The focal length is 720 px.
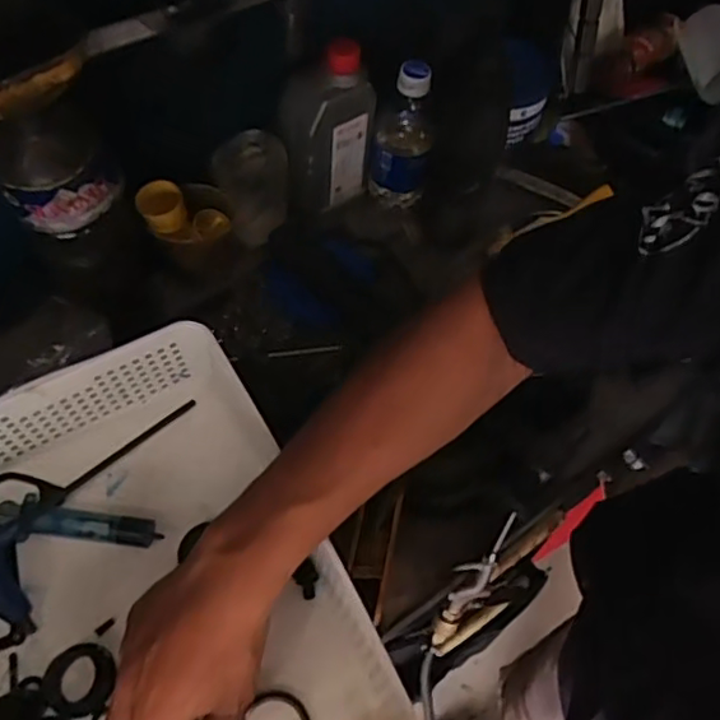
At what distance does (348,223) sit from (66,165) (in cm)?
31.0

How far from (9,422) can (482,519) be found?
1.216 ft

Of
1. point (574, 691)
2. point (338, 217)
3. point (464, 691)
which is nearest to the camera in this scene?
point (574, 691)

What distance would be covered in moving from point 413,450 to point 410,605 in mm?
168

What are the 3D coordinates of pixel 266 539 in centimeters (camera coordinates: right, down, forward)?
(-5.3, 10.3, 42.2)

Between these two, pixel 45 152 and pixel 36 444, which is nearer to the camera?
pixel 45 152

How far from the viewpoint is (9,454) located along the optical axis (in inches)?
21.93

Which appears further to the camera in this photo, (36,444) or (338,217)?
(338,217)

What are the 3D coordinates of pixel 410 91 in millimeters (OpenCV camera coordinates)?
(47, -245, 640)

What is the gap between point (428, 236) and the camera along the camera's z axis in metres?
0.738

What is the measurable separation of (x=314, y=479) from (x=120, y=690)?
0.166m

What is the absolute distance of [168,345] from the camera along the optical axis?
550 millimetres

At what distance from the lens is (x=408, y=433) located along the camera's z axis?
1.423ft

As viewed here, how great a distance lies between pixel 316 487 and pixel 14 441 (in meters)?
0.267

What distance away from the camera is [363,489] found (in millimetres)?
436

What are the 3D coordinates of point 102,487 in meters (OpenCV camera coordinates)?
(-0.197, 0.097, 0.563)

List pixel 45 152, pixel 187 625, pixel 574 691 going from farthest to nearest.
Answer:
pixel 574 691
pixel 45 152
pixel 187 625

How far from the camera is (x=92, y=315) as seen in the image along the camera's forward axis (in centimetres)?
59.5

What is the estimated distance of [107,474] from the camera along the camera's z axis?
568mm

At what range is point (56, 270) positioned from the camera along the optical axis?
0.562 m

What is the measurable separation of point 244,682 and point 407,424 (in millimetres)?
174

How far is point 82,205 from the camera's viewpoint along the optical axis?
0.495m

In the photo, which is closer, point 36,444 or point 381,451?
point 381,451
